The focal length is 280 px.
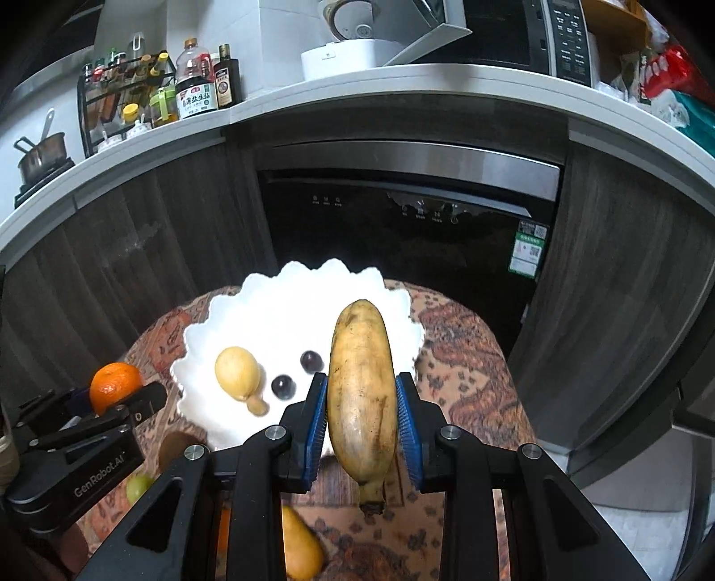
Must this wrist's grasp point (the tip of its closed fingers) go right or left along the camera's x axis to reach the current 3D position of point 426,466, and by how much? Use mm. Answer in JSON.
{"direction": "right", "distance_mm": 17}

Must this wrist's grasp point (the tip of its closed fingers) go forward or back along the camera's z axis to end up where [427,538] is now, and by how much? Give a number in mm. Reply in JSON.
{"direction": "forward", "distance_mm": 40}

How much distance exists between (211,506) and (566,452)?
863 mm

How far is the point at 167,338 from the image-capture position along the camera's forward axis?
38.5 centimetres

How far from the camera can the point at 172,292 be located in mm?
507

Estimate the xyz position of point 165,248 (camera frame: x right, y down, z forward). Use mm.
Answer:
(-409, -123, 462)

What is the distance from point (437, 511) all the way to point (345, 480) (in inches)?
3.59

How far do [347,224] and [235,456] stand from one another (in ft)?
1.599

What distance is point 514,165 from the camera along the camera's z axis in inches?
11.29

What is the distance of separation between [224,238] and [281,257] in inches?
6.28

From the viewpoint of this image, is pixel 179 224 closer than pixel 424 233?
No

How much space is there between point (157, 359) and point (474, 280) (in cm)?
53.9

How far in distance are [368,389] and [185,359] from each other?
27.4cm

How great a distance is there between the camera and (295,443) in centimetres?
7.2

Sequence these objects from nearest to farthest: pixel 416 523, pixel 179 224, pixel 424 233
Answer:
pixel 416 523 → pixel 424 233 → pixel 179 224

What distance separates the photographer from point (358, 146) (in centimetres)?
39.3

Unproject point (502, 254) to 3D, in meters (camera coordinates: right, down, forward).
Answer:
(0.214, -0.081, 0.376)

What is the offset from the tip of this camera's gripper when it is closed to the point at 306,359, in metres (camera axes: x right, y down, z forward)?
(-0.063, 0.023, 0.179)

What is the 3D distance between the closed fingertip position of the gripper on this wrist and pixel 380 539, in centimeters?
17.0

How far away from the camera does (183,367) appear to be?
0.265m

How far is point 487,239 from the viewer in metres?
0.376

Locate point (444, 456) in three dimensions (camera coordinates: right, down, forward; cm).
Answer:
(2.4, 4.2, 6.7)

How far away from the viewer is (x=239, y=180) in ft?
1.852

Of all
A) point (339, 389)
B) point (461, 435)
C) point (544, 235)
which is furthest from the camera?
point (544, 235)

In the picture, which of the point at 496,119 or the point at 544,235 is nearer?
the point at 496,119

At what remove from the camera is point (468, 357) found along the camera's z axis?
32.1 centimetres

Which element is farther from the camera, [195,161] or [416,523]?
[195,161]
